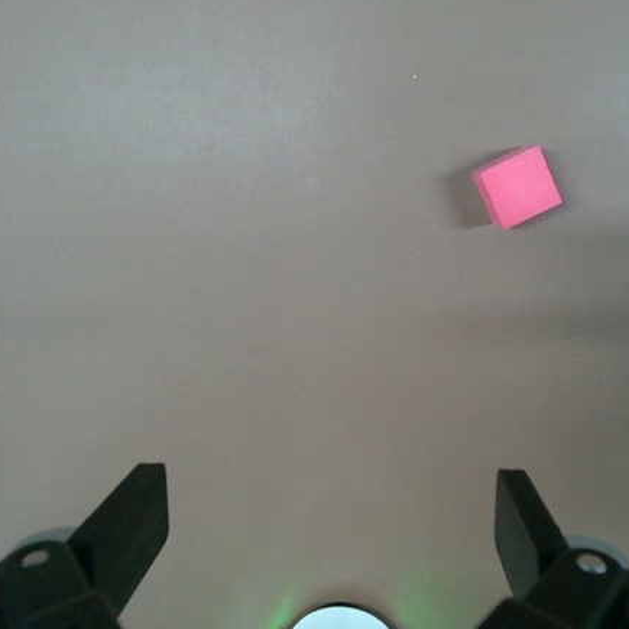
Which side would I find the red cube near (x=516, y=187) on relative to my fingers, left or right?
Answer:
Right, I think.
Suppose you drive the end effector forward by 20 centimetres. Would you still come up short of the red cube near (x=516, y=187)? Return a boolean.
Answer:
True
